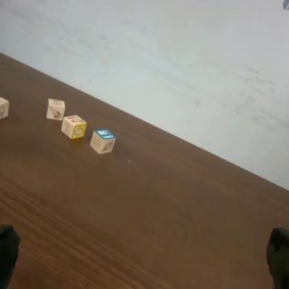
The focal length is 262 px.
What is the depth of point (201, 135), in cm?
61.9
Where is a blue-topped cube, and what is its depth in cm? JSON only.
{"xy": [101, 140], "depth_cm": 45.0}
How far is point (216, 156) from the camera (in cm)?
62.2
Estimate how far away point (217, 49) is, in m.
0.539
